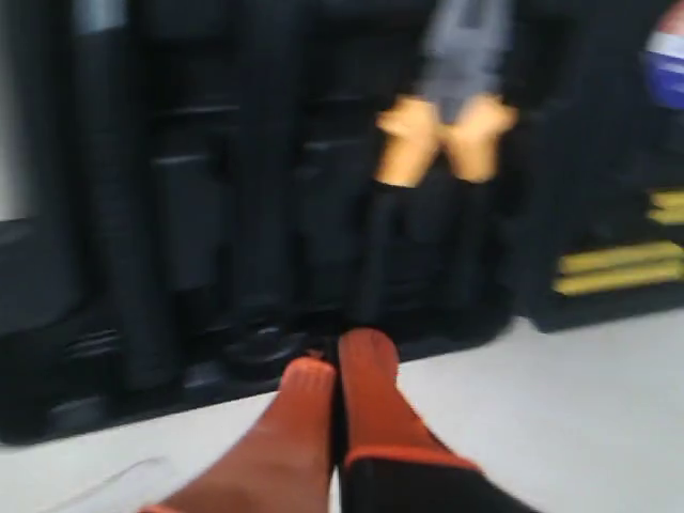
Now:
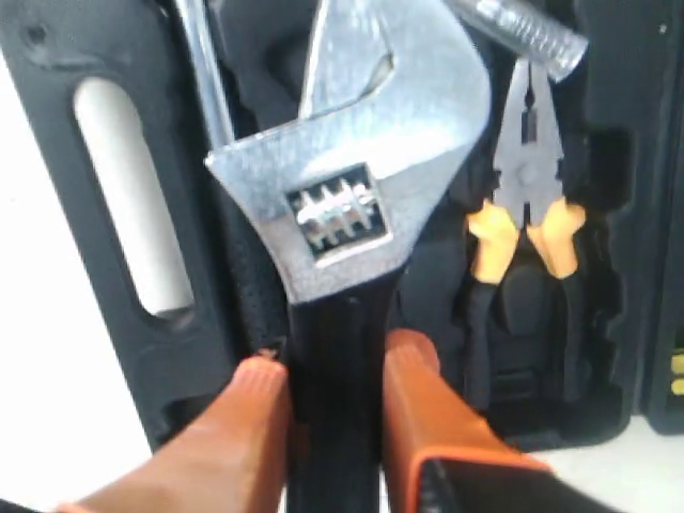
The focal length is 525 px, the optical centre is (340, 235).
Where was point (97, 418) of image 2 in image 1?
out of view
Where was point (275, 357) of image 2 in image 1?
on the gripper
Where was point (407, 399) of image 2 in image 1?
moved
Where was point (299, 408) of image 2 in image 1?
moved
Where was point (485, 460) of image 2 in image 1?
on the gripper
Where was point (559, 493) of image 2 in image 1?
on the gripper
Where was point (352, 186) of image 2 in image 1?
out of view
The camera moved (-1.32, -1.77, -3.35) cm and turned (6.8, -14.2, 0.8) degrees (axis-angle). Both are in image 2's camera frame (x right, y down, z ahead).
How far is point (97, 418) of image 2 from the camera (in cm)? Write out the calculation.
Same point in image 1: out of view, so can't triangulate
Estimated depth: about 25.7 cm
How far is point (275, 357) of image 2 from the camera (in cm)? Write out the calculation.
Same point in image 1: it moves with the camera, so can't triangulate
Estimated depth: about 10.4 cm
